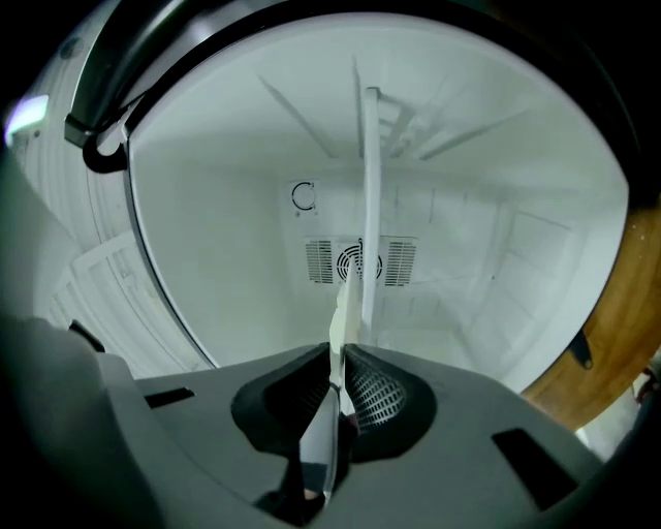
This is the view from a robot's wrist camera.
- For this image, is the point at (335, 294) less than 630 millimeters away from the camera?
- yes
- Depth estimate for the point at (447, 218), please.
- around 240 millimeters
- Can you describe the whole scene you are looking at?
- I am looking into a white, mostly empty compartment that looks like the inside of a fridge or freezer, with vents on its back wall. A long, thin white piece stands upright in front of my dark gripper fingers. Outside the compartment there is a pale, lined surface on the left and a brown wooden surface on the right.
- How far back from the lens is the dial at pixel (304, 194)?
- around 262 millimeters
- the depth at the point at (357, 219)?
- around 268 millimeters
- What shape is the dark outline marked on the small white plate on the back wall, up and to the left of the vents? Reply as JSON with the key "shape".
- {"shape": "circle"}
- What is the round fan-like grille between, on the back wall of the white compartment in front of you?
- Two slatted vents
